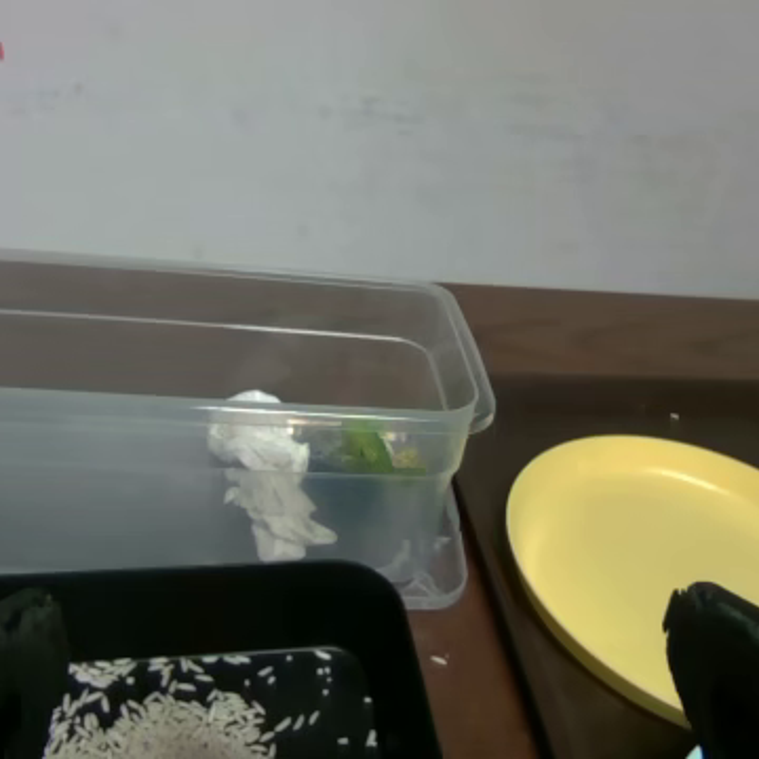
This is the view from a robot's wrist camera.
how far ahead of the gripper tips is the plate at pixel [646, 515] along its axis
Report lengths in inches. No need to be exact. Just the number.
9
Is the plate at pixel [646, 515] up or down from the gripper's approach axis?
down
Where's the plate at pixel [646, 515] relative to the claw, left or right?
right
